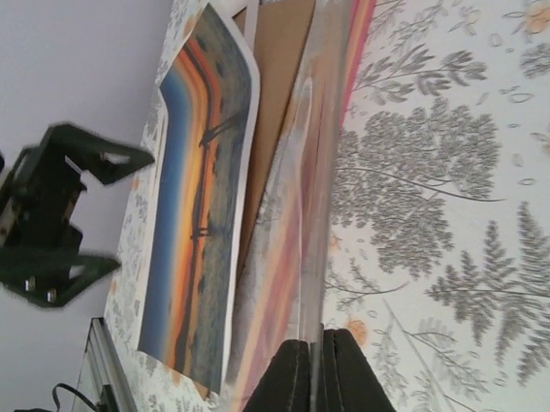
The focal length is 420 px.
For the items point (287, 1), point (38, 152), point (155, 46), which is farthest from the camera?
point (155, 46)

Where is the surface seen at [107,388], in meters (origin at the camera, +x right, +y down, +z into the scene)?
(-0.279, 0.305, 0.705)

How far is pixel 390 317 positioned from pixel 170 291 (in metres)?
0.362

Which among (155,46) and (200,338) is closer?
(200,338)

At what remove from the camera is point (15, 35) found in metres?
0.709

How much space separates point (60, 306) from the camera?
326mm

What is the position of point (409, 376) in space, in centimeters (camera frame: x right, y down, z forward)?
(7.6, 9.7, 22.9)

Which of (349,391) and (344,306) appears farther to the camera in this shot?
(344,306)

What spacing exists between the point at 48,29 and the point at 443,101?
72.4 centimetres

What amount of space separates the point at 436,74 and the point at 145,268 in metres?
0.517

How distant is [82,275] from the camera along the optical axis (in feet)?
1.034

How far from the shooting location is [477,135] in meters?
0.216

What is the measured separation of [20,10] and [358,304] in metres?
0.743

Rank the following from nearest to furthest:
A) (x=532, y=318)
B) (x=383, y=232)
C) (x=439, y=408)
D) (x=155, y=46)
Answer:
(x=532, y=318), (x=439, y=408), (x=383, y=232), (x=155, y=46)

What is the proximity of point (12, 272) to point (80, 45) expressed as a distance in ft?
1.953

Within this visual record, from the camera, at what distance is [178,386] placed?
1.608ft

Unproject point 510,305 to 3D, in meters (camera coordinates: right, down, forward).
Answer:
(0.112, 0.047, 0.188)

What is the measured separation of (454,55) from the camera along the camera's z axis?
23.7 cm

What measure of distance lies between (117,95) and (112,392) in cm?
52.7

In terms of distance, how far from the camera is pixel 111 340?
2.619 feet

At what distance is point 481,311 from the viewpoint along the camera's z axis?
0.200 meters

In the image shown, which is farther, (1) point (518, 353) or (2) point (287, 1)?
(2) point (287, 1)

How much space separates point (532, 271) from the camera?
0.598 feet
